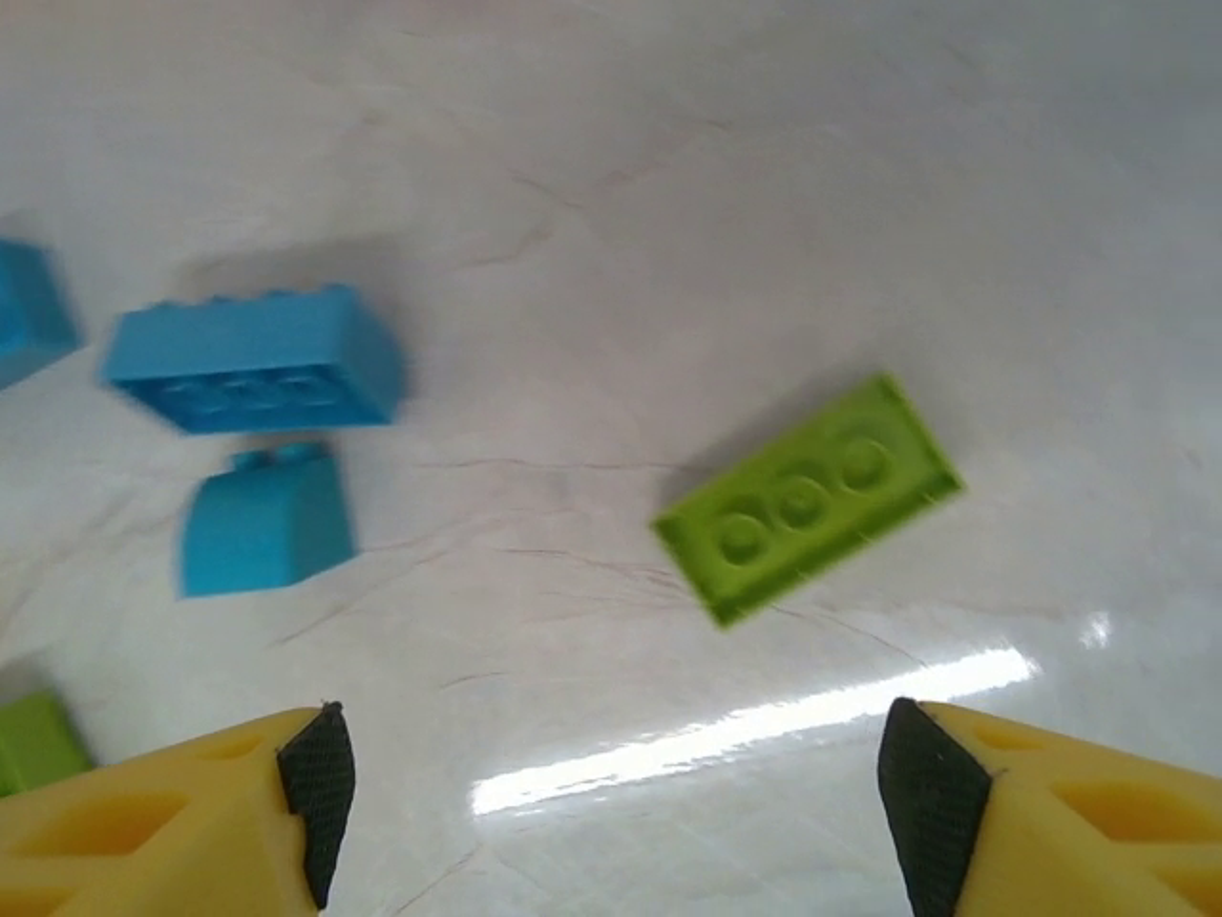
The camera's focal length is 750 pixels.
Does the blue brick @ (273,362) appear to the left or to the right of the green lego @ (863,467) in the frame?
left
Estimate the width of the green lego @ (863,467): is it below 6 cm? Answer yes or no.
Yes.
